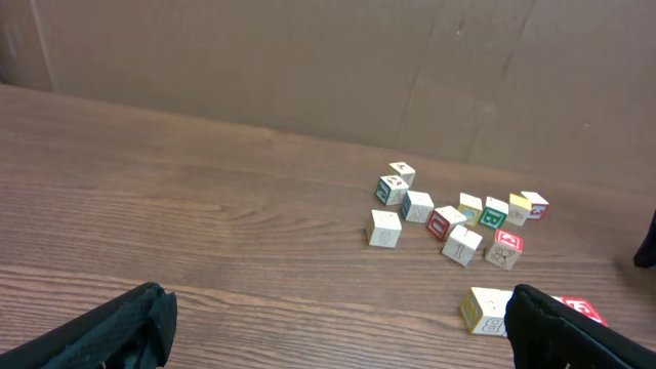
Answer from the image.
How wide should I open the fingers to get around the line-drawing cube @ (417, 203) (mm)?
around 35 mm
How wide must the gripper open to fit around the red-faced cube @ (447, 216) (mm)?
around 39 mm
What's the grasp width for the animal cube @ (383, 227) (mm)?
around 36 mm
